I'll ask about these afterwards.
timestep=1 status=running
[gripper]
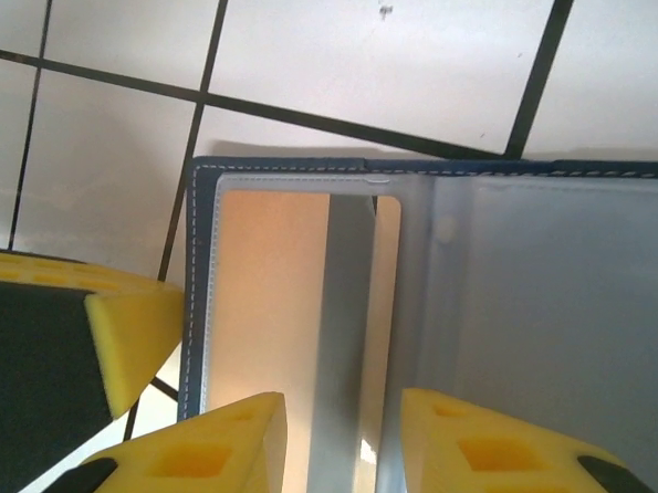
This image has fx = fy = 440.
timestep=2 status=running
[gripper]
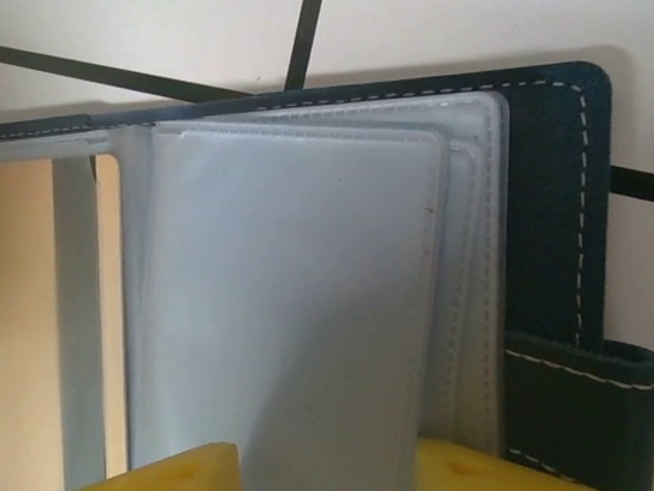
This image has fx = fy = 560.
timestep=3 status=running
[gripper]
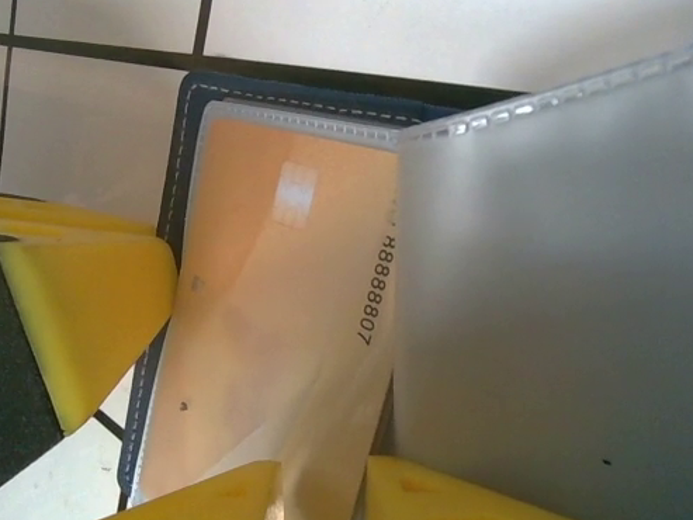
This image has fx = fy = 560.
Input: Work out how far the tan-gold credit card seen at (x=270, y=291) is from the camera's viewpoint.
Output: 105 millimetres
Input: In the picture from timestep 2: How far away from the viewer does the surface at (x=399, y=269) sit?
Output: 90 millimetres
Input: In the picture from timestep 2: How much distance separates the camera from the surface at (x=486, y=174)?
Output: 85 millimetres
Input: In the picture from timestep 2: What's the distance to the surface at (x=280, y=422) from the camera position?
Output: 101 millimetres
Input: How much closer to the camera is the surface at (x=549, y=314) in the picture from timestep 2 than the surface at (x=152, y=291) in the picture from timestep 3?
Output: 30 millimetres
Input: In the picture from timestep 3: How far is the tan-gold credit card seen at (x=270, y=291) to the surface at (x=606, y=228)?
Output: 58 millimetres
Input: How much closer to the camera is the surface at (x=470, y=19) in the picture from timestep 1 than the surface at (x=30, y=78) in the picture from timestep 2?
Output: 31 millimetres
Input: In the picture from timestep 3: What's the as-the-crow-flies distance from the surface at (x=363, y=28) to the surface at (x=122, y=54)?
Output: 77 millimetres
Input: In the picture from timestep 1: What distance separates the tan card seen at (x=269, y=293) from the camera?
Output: 123 millimetres
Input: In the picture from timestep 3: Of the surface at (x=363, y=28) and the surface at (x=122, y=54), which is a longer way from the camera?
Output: the surface at (x=122, y=54)
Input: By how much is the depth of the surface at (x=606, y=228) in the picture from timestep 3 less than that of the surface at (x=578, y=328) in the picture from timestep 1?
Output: 20 millimetres
